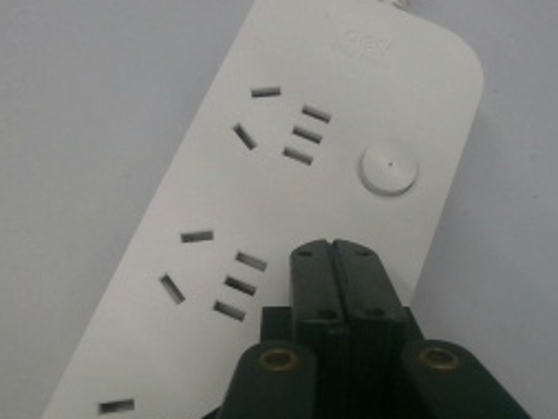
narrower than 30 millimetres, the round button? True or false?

true

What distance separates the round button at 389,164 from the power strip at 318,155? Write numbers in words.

eighteen millimetres

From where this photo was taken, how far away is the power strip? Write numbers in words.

one hundred twenty millimetres

